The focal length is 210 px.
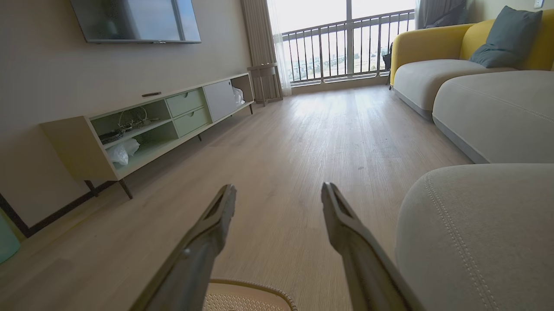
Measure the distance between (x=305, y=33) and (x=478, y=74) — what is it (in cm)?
264.3

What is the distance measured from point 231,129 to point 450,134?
1.729m

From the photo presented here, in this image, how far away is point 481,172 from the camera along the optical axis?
360 millimetres

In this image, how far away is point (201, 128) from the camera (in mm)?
1732

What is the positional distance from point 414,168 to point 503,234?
2.771ft

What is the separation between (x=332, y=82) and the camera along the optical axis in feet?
10.687

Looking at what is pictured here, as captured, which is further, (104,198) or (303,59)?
(303,59)

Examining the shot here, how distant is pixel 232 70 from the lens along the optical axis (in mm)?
2823

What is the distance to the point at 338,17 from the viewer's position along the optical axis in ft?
9.948

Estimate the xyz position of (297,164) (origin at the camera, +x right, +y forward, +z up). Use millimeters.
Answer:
(128, 1259, -58)

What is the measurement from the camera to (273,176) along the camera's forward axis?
1183mm

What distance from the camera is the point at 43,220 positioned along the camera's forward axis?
108.8 cm

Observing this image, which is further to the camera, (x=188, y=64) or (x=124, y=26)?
(x=188, y=64)

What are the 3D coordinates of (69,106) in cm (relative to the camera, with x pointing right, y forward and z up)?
(-117.2, 117.2, 28.0)

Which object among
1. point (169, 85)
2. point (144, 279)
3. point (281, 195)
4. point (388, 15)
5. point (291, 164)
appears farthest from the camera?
point (388, 15)

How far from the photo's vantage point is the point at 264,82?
3204mm

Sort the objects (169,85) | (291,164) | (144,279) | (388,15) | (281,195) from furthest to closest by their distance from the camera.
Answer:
(388,15) > (169,85) > (291,164) > (281,195) > (144,279)

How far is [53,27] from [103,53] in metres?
0.275

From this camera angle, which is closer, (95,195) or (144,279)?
(144,279)

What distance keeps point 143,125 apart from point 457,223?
1.565 metres

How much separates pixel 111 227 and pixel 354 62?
3.464m

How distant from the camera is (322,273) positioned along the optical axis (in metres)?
0.625

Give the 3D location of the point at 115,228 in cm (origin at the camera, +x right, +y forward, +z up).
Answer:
(-76.3, 99.8, -35.1)
